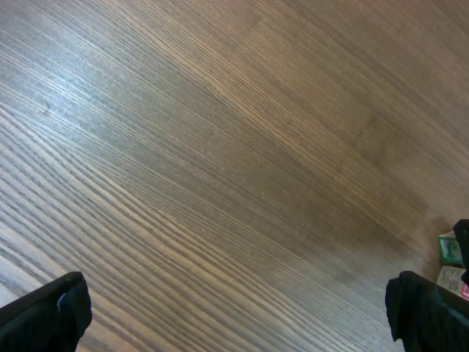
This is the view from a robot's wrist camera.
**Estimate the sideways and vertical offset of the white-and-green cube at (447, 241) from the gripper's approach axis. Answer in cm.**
It's 23.2 cm right and 15.0 cm down in the gripper's frame.

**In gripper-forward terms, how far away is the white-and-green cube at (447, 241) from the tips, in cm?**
Looks like 21.8 cm.

